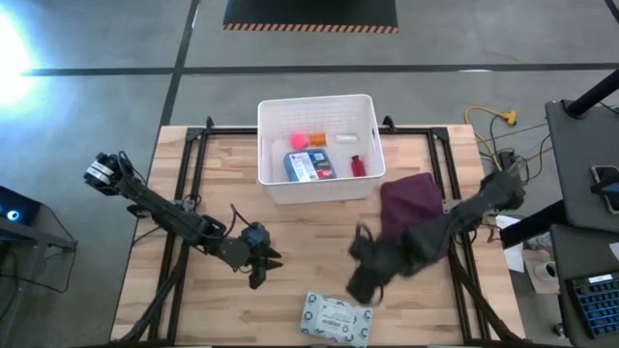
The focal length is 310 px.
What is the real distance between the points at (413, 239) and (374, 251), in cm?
13.3
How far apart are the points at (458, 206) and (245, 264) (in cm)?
53.4
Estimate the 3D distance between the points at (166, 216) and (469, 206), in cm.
64.5
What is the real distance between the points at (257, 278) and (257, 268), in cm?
2.8
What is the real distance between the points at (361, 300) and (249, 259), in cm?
29.8
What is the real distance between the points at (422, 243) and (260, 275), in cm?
38.8
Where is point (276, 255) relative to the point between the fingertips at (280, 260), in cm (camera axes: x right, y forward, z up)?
-1.4, 0.0, 1.4
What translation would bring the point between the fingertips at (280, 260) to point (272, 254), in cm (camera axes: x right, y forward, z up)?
-2.4, -0.4, 1.7
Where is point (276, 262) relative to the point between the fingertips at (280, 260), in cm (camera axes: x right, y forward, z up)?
-1.0, -3.1, 0.3
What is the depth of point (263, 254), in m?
0.863
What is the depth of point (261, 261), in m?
0.793
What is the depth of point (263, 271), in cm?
75.9
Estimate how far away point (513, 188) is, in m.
0.656
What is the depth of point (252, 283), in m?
0.753
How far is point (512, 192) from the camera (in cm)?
65.5
